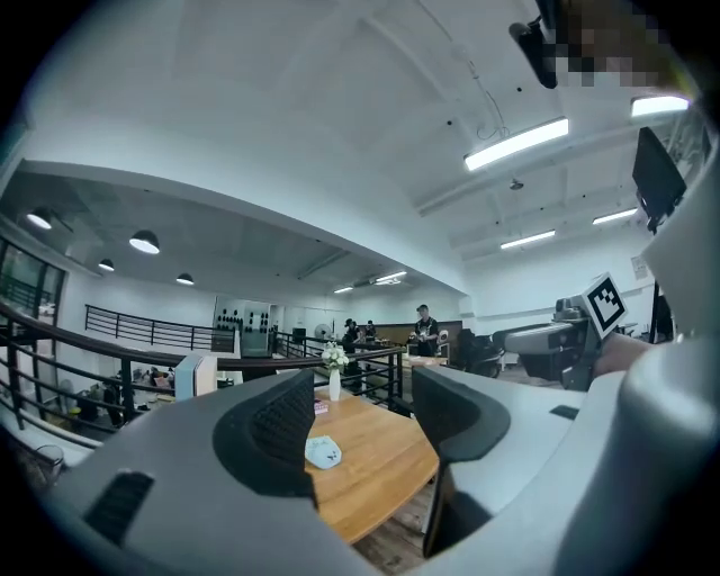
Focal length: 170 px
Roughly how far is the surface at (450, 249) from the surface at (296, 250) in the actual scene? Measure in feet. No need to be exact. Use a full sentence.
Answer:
The estimated distance from the surface at (296, 250) to the surface at (450, 249) is 14 ft.
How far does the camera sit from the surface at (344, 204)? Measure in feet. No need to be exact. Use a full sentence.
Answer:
Along the camera's viewing axis, the surface at (344, 204) is 6 ft out.
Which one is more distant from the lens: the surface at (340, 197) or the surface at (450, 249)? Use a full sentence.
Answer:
Of the surface at (340, 197) and the surface at (450, 249), the one farther from the camera is the surface at (450, 249).
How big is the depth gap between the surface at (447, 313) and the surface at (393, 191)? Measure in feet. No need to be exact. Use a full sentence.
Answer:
The depth offset of the surface at (447, 313) relative to the surface at (393, 191) is 8 ft.
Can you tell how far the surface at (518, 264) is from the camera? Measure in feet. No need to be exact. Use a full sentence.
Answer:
The surface at (518, 264) is at a depth of 12 ft.
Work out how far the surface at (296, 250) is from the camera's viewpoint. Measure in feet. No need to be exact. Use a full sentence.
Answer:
In this image, the depth of the surface at (296, 250) is roughly 16 ft.
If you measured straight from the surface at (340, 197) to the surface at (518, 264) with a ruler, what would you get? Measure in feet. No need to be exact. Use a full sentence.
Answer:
The direct distance between the surface at (340, 197) and the surface at (518, 264) works out to 16 ft.
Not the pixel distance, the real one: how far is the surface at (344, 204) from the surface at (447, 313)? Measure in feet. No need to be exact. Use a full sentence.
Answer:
The surface at (447, 313) lies at a distance from the surface at (344, 204) of about 15 ft.
